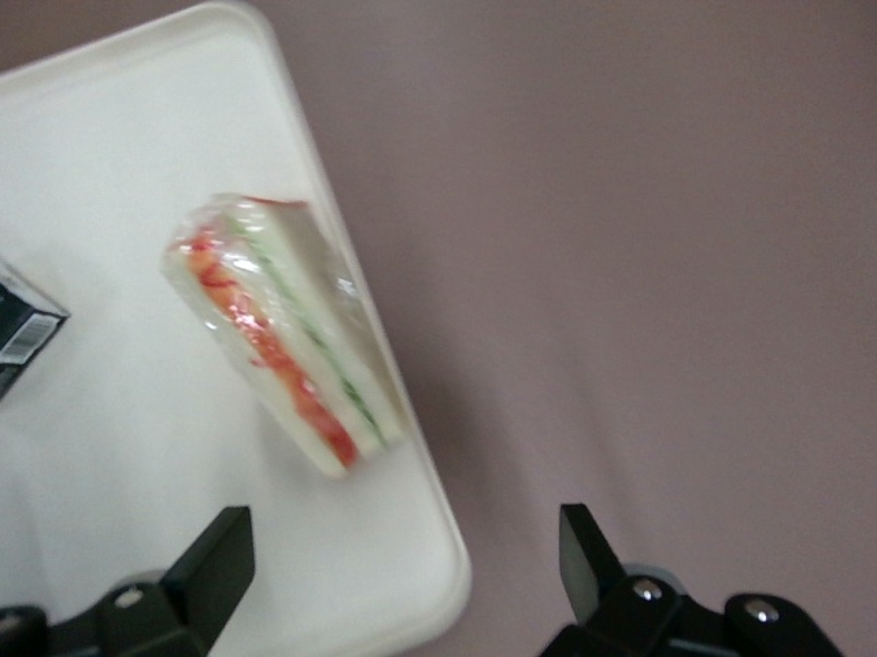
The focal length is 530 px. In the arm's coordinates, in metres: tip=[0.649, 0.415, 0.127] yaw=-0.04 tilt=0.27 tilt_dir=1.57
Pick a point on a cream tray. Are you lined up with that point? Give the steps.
Cream tray: pixel (124, 164)
Where the gripper would land: (432, 460)
Gap right in the image: about -0.183 m
Gap up in the image: about 0.178 m
Image right, in the arm's axes = (cos(yaw), sin(yaw)) = (cos(-0.04), sin(-0.04)) = (0.999, -0.040)
Image up, in the arm's axes = (-sin(yaw), cos(yaw)) = (0.040, 0.999)
Move = gap right * image right + gap up * image up = -0.183 * (0.999, -0.040) + 0.178 * (0.040, 0.999) = (-0.176, 0.185) m
Goal = tip + move = (0.649, 0.415) + (-0.176, 0.185) = (0.473, 0.600) m
Distance to move = sqrt((-0.176)^2 + 0.185^2) = 0.255 m
Lined up (within 0.02 m)? 0.255 >= 0.02, so no
